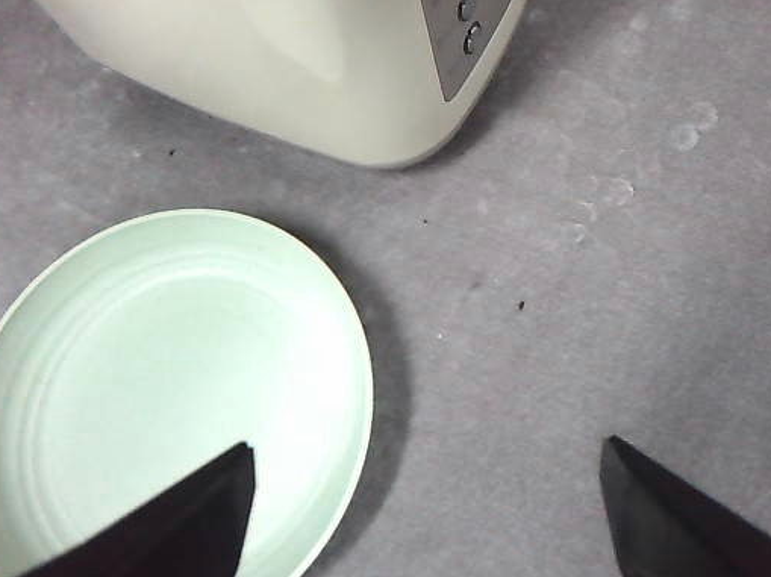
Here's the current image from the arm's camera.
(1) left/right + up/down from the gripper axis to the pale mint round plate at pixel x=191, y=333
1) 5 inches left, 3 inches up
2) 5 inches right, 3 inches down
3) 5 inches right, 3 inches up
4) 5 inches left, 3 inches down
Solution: 4)
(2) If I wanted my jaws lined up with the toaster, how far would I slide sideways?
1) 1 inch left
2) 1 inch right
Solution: 1)
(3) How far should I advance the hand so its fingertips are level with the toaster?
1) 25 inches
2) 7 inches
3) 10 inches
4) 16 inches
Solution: 2)
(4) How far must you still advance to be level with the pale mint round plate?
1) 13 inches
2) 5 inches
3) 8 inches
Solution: 3)
